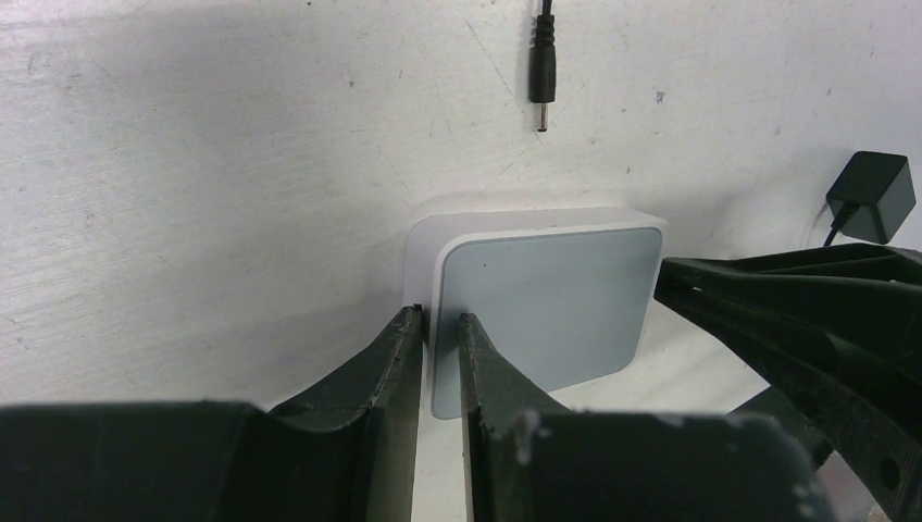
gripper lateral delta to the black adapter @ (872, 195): 23.9 cm right
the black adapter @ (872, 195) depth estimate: 26.4 cm
